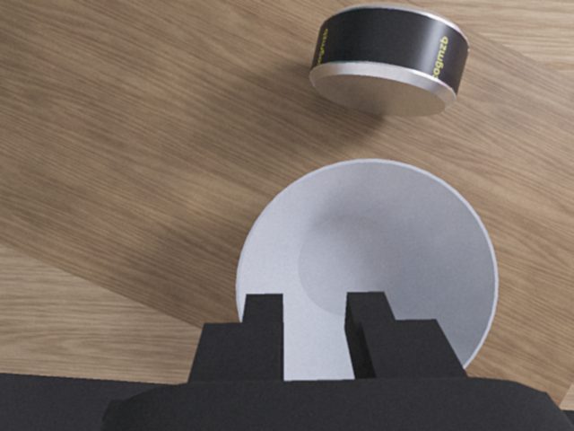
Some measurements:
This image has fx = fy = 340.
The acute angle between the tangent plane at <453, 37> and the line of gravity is 58 deg.
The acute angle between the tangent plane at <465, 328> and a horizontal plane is 58 deg.
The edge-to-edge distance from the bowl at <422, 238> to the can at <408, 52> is 3.6 centimetres.
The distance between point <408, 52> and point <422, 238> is 11.8 centimetres.
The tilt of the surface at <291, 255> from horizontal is 58 deg.
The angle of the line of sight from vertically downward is 6 deg.
